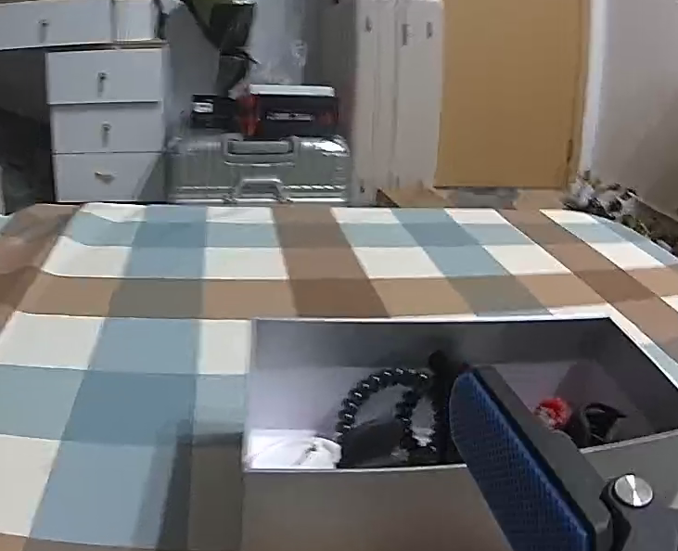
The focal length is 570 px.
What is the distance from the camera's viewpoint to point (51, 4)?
1298mm

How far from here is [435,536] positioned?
18.1cm

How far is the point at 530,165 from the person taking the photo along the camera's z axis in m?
2.381

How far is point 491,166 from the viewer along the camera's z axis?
2.341 m

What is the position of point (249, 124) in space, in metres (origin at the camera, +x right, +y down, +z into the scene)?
(-0.216, -0.373, 1.371)

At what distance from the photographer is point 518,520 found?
87mm

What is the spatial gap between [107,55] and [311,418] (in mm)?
1474

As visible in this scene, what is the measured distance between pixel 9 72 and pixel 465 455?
83.37 inches

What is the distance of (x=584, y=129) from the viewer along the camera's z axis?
7.670 ft

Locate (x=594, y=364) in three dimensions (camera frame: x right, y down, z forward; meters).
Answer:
(0.135, 0.048, 0.275)

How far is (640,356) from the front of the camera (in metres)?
0.240

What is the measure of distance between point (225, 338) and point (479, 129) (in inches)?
83.43

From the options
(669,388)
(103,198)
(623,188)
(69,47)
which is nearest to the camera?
(669,388)

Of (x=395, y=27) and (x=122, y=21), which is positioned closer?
(x=122, y=21)

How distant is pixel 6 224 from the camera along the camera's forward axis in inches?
17.65

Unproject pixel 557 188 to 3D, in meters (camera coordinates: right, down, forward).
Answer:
(1.004, -0.358, 2.436)

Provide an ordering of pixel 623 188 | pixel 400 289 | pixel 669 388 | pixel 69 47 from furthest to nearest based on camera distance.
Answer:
1. pixel 623 188
2. pixel 69 47
3. pixel 400 289
4. pixel 669 388

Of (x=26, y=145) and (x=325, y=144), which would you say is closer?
(x=325, y=144)

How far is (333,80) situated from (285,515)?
5.777 ft

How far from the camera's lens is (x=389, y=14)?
149.6 cm

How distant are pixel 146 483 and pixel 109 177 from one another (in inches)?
59.74

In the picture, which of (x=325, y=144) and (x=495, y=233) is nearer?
(x=495, y=233)

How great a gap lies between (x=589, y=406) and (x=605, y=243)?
0.388 meters
